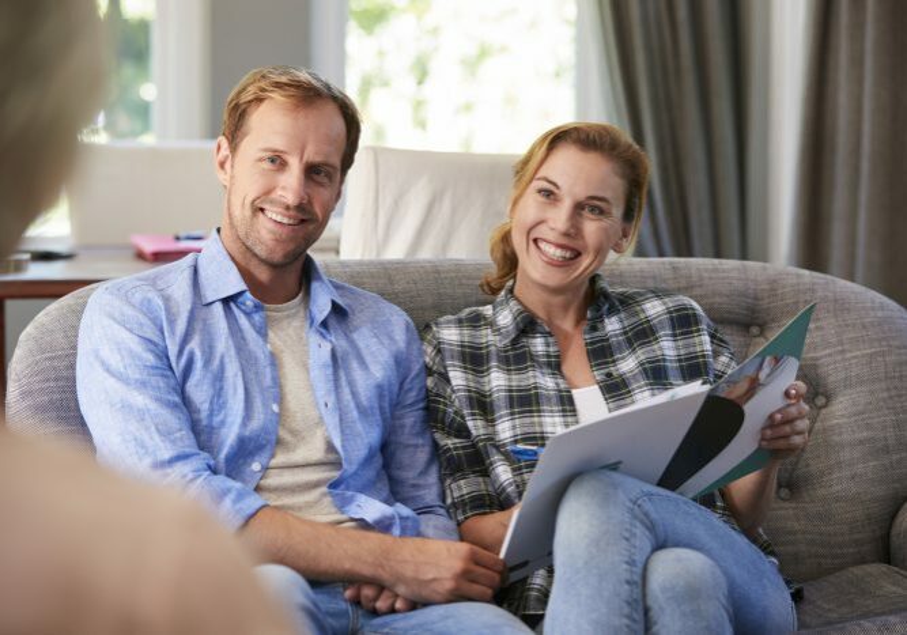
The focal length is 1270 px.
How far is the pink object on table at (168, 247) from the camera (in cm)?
336.1
